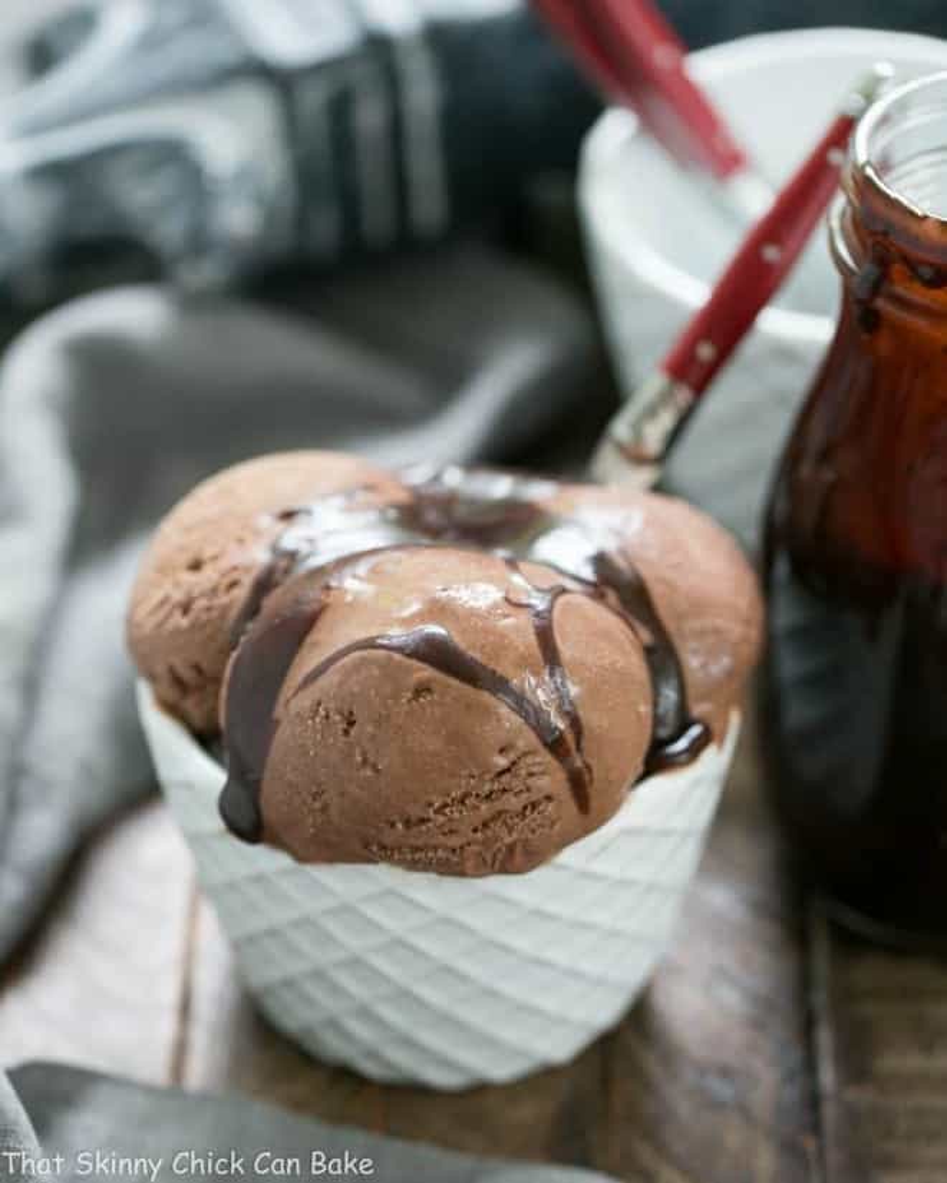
- Checking: how far is the glossy chocolate drizzle at pixel column 431, row 647 from my camera right now?
- Somewhere near 0.402 m.
- I'd like the distance from the camera to the textured ceramic bowl at pixel column 448, row 932.
- Approximately 0.429 m.
- For this image, determine the depth of the red spoon handle at pixel column 761, row 263.
- Estimated at 0.454 m.
- More than 1 m between the camera and point column 388, row 33? Yes or no?
- no
